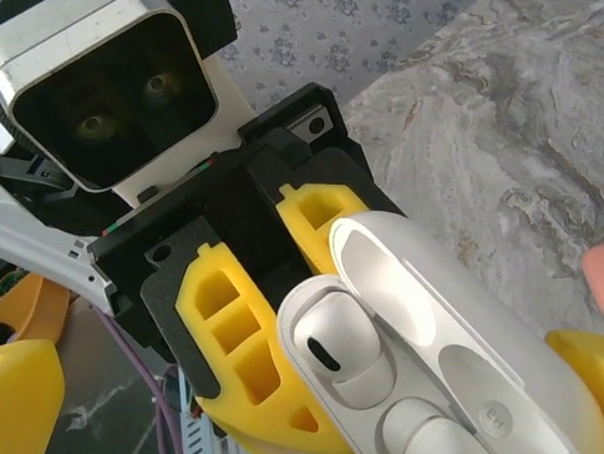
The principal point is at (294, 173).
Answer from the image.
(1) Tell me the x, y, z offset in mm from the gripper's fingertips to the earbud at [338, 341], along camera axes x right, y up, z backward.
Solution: (7, 3, 0)
